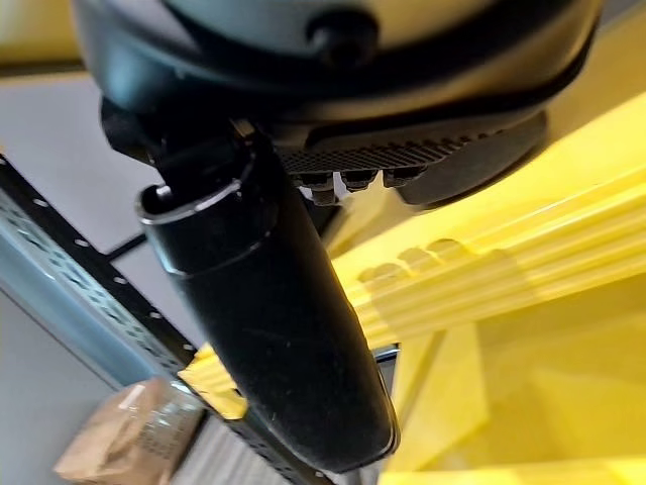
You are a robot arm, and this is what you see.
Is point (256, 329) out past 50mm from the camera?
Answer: yep
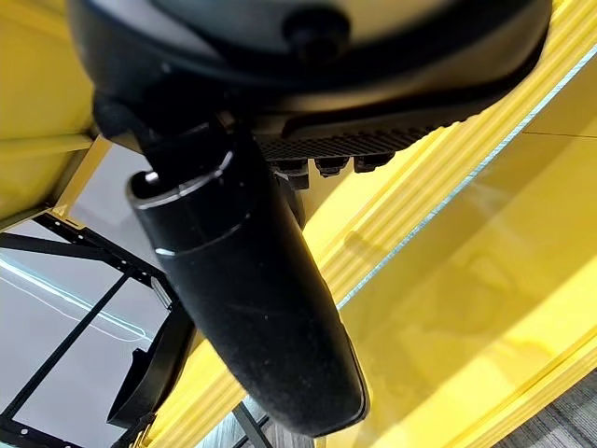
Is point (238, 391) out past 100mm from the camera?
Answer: yep
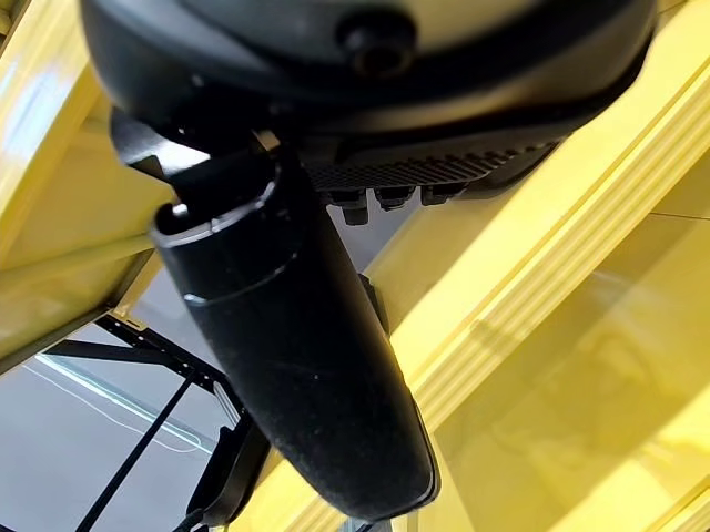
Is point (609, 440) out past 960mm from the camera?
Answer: nope
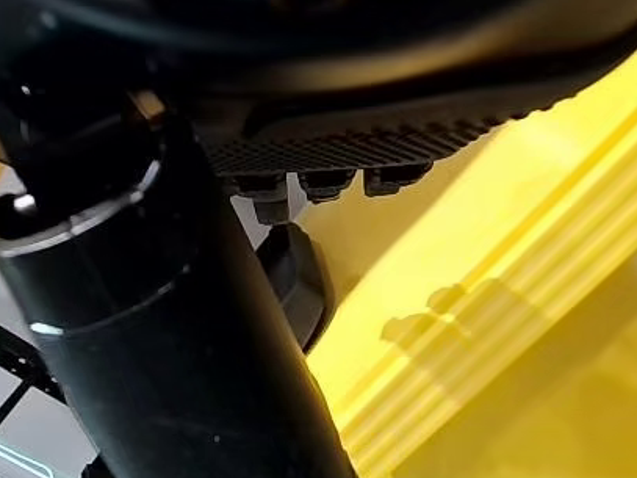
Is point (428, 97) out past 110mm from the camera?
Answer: nope
